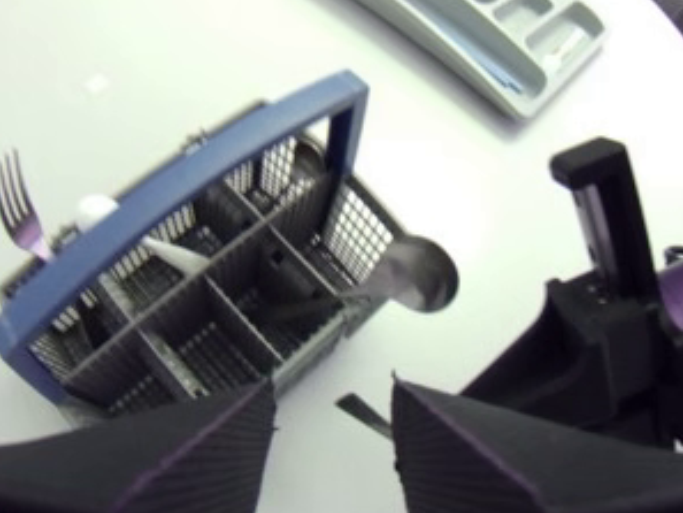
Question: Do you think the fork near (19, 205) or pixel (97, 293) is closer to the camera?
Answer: fork near (19, 205)

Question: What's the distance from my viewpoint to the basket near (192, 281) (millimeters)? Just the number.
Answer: 286

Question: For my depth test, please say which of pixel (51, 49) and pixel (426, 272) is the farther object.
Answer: pixel (51, 49)

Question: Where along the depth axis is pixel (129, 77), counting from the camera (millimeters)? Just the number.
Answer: 475

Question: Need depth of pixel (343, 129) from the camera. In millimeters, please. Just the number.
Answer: 279

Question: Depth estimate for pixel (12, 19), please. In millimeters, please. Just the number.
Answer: 486

